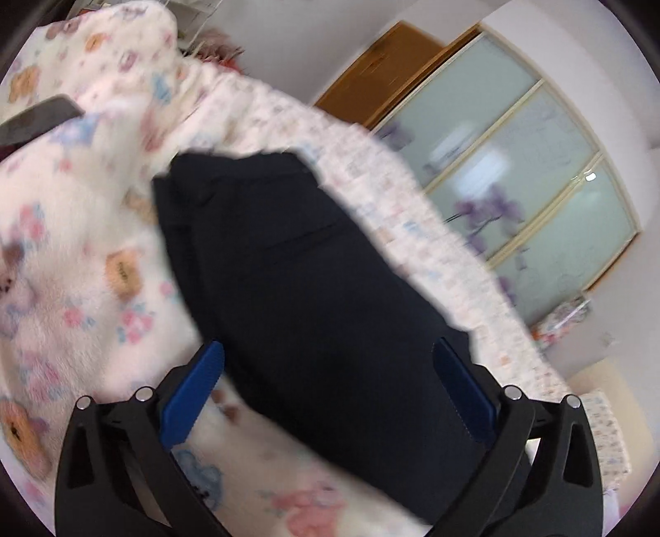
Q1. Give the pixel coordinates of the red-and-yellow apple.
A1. I'd need a view that shows the red-and-yellow apple, and this one doesn't.

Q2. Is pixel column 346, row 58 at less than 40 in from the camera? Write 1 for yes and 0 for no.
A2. 0

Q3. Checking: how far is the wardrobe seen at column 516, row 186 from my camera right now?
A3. 62.3 in or so.

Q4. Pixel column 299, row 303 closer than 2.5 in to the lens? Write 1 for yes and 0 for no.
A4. 0

